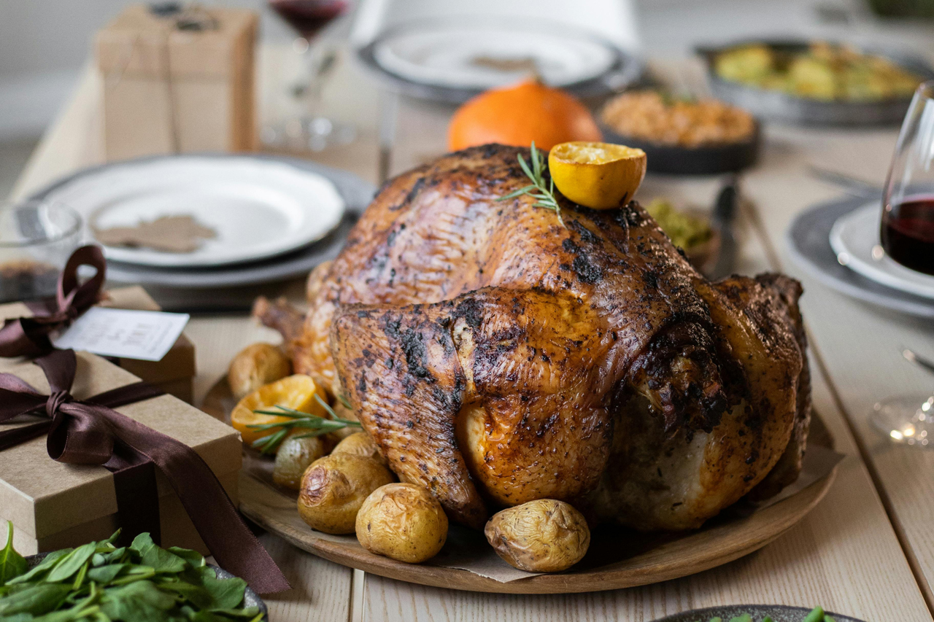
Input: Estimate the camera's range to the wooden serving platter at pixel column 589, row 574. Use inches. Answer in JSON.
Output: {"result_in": 33.1}
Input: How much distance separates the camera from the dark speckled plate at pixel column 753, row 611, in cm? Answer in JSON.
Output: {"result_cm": 81.4}
